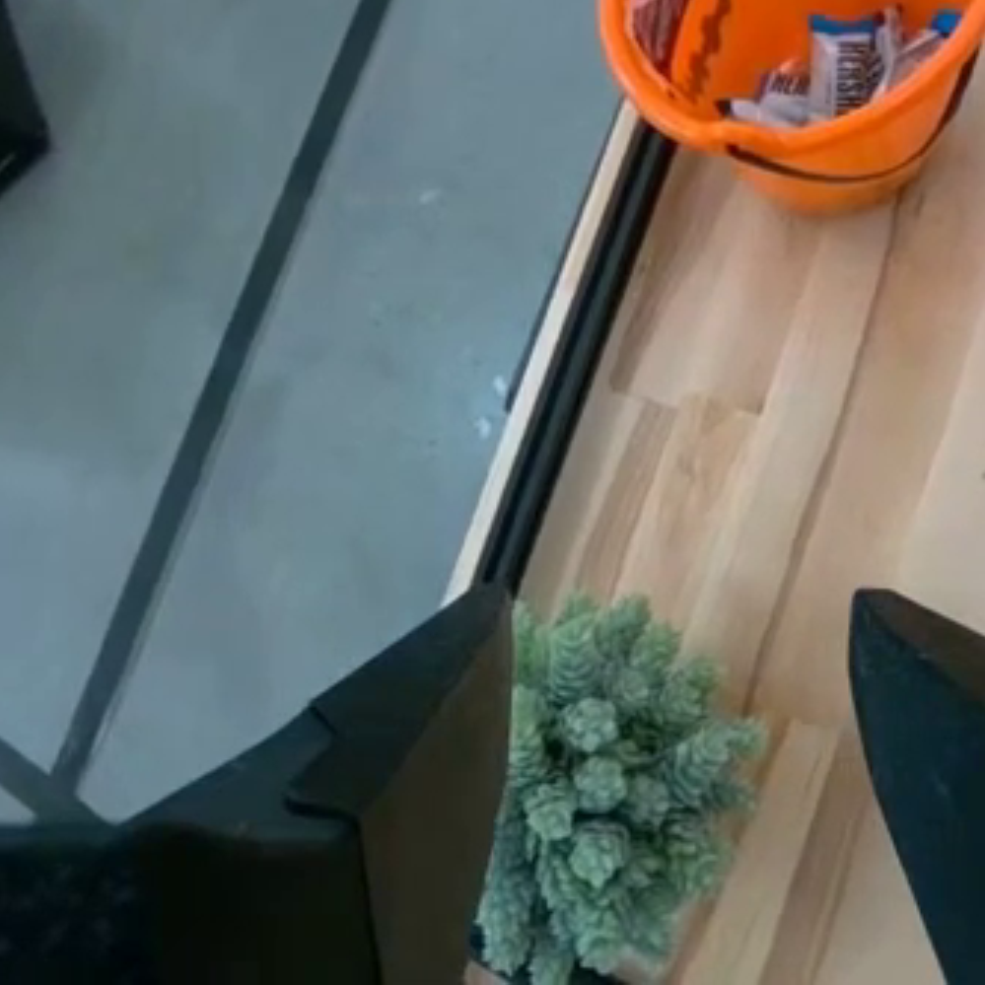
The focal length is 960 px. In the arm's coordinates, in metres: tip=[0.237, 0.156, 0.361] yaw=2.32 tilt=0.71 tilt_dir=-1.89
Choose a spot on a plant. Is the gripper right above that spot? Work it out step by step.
Plant: pixel (625, 788)
Where the gripper would land: (936, 692)
Offset right in the picture ≈ -0.105 m
Offset up in the picture ≈ -0.036 m
Picture right, in the arm's axes = (cos(yaw), sin(yaw)) = (cos(2.32), sin(2.32)) = (-0.681, 0.732)
Picture up, in the arm's axes = (-sin(yaw), cos(yaw)) = (-0.732, -0.681)
Move = offset right × picture right + offset up × picture up = -0.105 × (-0.681, 0.732) + (-0.036) × (-0.732, -0.681) = (0.098, -0.052) m
New position = tip + move = (0.237, 0.156) + (0.098, -0.052) = (0.335, 0.104) m
Length of the move = √(0.098² + (-0.052)²) = 0.111 m
Lined up (within 0.02 m)? 0.111 ≥ 0.02, so no
